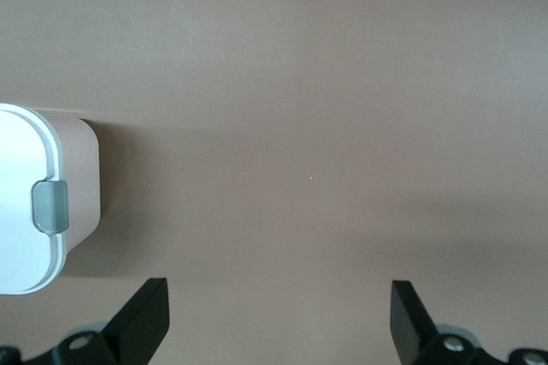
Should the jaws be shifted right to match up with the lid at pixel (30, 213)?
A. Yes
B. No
B
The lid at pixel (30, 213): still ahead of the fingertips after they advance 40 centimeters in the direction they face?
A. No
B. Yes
A
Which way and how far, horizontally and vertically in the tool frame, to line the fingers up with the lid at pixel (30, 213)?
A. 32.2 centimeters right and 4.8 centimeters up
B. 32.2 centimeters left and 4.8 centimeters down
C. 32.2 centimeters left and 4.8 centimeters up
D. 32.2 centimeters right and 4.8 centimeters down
B
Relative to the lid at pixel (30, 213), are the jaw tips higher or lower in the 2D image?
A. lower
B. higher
A
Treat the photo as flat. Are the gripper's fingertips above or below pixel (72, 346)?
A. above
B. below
A
